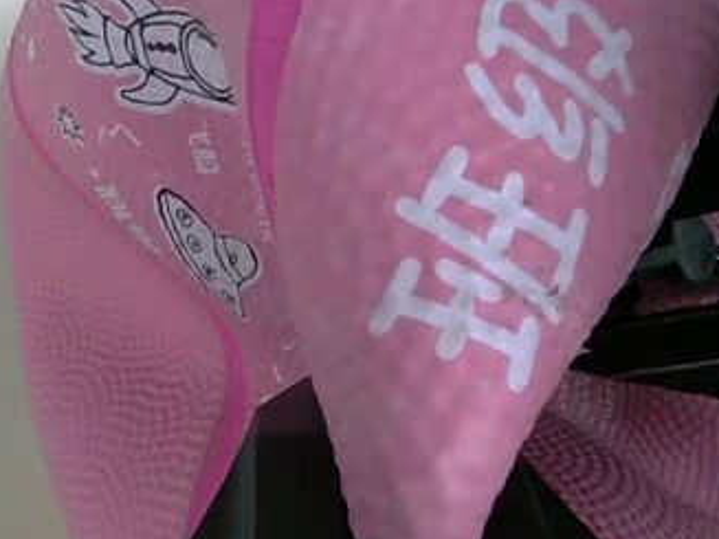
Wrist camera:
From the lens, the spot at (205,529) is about 6.4 cm away.
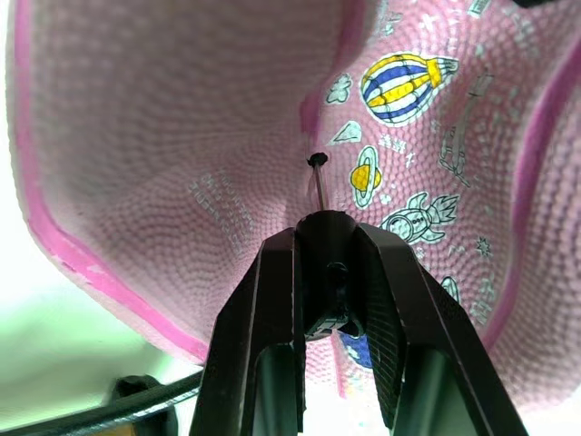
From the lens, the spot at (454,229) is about 9.6 cm away.
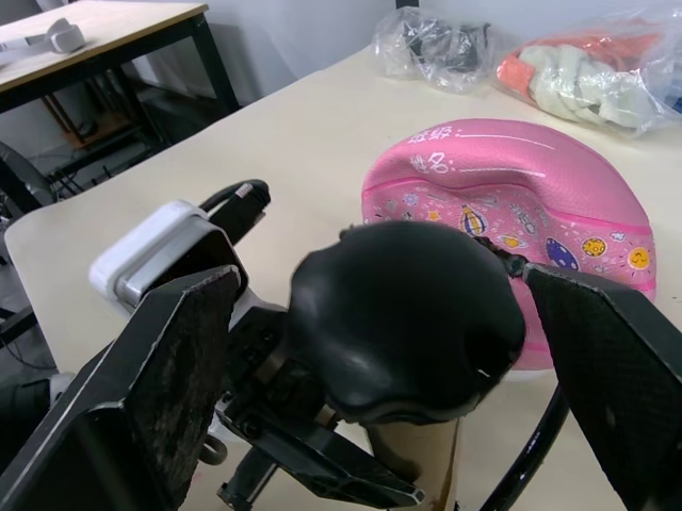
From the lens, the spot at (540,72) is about 53.1 cm away.
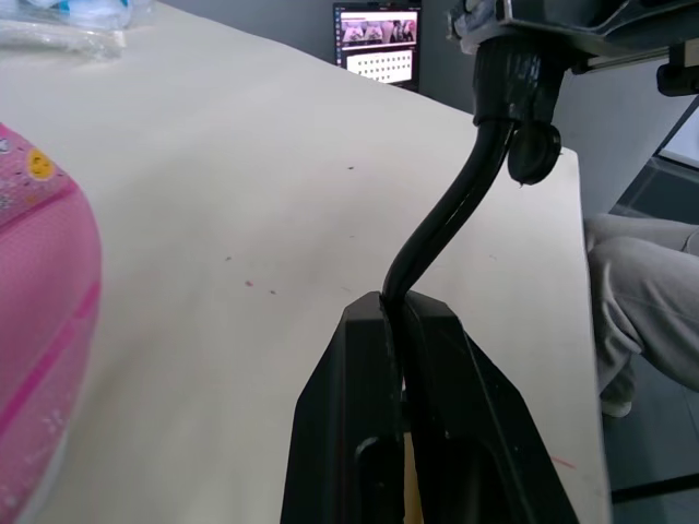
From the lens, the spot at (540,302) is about 32.0 cm away.
